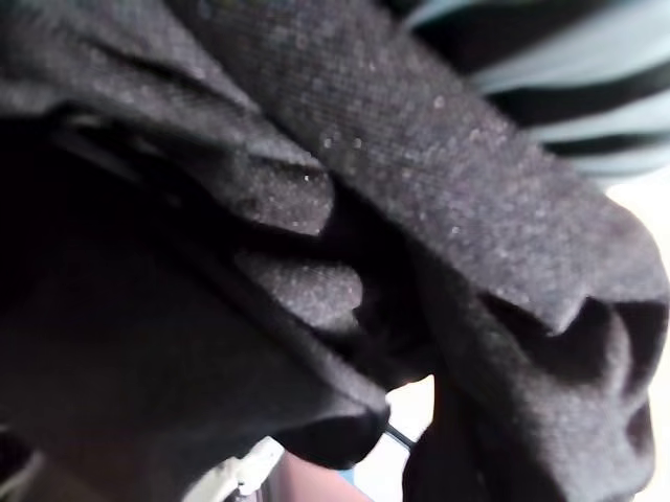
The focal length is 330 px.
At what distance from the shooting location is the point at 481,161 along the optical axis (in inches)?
2.11

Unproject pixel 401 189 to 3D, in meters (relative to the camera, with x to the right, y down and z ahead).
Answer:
(0.010, -0.013, 0.054)

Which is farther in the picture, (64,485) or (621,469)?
(64,485)

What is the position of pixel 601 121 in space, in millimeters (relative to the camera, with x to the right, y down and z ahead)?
(42, -24, 54)

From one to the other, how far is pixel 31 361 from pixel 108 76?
55 millimetres

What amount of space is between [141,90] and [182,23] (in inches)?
0.51

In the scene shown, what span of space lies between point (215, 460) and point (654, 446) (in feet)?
0.313

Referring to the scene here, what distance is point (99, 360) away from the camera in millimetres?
64

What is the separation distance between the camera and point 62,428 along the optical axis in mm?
66

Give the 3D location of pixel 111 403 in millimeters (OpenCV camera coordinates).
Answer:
(-46, 27, 65)

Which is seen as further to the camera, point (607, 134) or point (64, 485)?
point (64, 485)

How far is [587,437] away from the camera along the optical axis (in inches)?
2.39

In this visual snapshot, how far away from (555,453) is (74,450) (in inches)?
3.75

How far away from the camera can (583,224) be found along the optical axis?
0.184 ft

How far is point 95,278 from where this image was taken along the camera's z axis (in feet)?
0.214

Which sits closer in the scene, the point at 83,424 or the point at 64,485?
the point at 83,424

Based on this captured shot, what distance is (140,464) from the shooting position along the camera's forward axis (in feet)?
0.232

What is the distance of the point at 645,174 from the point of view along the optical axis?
0.061 metres

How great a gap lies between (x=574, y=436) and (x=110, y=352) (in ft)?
0.293

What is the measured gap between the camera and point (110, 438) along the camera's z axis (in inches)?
2.69
